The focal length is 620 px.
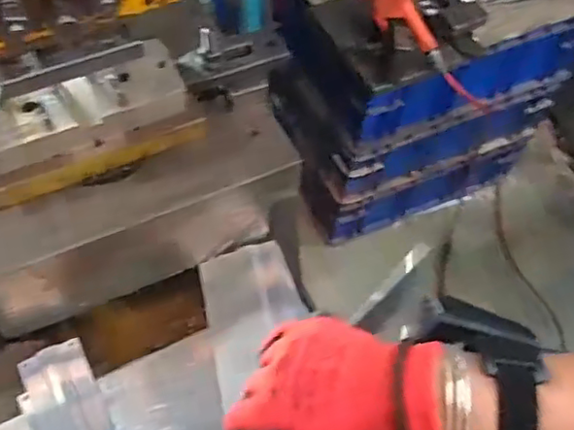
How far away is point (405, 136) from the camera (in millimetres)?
1077

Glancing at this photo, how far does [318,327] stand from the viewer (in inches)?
15.20

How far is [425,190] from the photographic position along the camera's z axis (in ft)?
4.539

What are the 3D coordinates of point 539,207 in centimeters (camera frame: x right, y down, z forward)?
(54.8, -1.9, 136.5)

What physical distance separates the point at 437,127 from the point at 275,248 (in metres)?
0.544

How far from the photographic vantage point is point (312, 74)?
3.560 feet

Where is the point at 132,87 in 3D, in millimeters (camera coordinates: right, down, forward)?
(-147, -121, 572)

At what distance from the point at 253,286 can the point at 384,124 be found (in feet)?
1.540

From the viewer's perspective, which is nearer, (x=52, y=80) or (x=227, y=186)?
(x=52, y=80)

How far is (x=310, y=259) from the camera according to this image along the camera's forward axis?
1.326 metres

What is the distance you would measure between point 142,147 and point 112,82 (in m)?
0.067

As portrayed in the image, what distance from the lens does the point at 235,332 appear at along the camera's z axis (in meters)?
0.648

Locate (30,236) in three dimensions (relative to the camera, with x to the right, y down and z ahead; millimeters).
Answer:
(-243, 20, 575)

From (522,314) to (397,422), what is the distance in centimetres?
101.2

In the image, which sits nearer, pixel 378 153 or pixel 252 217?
pixel 252 217

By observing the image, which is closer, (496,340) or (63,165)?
(496,340)

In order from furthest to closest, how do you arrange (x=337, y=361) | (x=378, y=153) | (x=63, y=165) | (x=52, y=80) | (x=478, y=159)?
(x=478, y=159) → (x=378, y=153) → (x=63, y=165) → (x=52, y=80) → (x=337, y=361)

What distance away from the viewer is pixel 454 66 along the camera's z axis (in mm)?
951

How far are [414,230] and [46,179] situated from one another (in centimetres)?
94.5

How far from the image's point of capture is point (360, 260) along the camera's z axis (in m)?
1.350

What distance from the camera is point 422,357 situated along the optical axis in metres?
0.357

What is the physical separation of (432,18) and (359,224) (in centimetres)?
54.9

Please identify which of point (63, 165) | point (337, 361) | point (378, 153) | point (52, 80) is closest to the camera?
point (337, 361)
